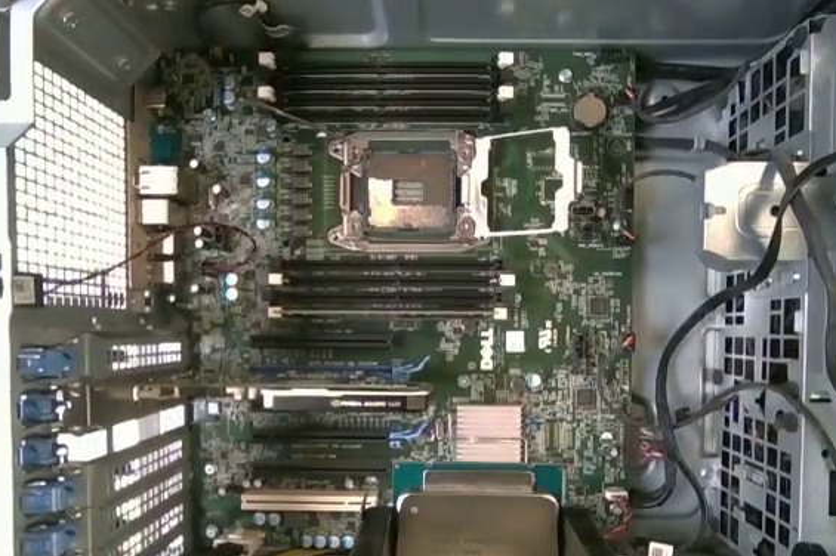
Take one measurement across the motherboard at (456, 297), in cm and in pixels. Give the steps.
Physical span ≈ 28.9 cm
Edge pixels: (179, 301), (629, 296)
Apparent span = sqrt((629 - 179)^2 + (301 - 296)^2) = 450 px
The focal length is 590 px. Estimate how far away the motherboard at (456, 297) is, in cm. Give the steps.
Depth = focal length * physical span / apparent span = 590 * 28.9 / 450 = 37.9 cm
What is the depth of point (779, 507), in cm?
31.9
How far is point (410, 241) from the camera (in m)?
0.373
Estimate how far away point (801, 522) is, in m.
0.300
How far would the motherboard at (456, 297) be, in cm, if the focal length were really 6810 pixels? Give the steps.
Depth = focal length * physical span / apparent span = 6810 * 28.9 / 450 = 437.4 cm
